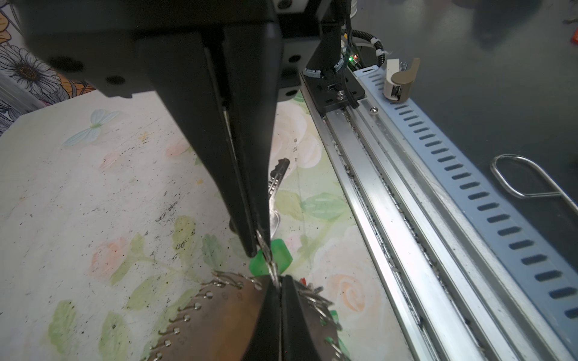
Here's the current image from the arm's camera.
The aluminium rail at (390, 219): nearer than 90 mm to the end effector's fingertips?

no

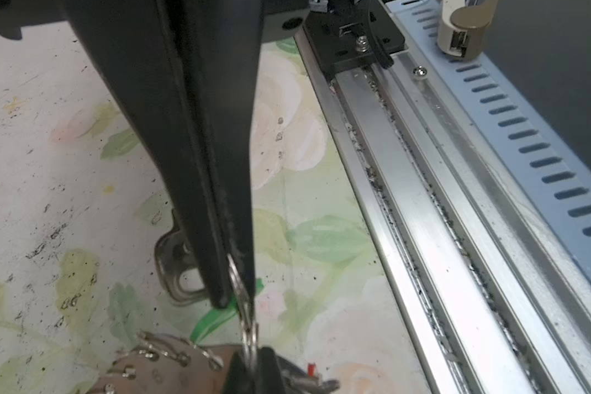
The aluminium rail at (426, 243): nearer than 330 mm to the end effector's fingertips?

yes

